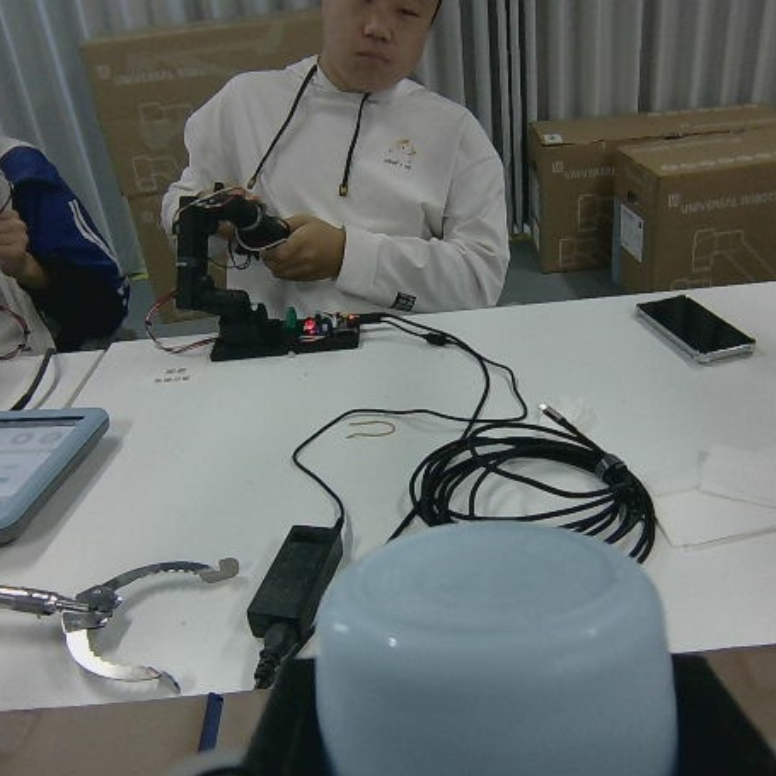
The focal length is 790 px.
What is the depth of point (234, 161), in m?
1.337
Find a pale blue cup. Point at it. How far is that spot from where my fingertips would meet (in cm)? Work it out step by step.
Where the fingertips would meet: at (491, 695), depth ≈ 16.0 cm
Pale blue cup: at (495, 664), depth ≈ 10.6 cm
Ahead = object depth − fingertip depth = 10.6 − 16.0 = -5.4 cm
Right of the fingertips ≈ -0.4 cm
Down from the fingertips ≈ -2.4 cm
Distance = √(ahead² + right² + down²) = √((-5.4)² + (-0.4)² + (-2.4)²) = 5.9 cm
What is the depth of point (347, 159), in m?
1.289
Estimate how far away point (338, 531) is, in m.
0.696
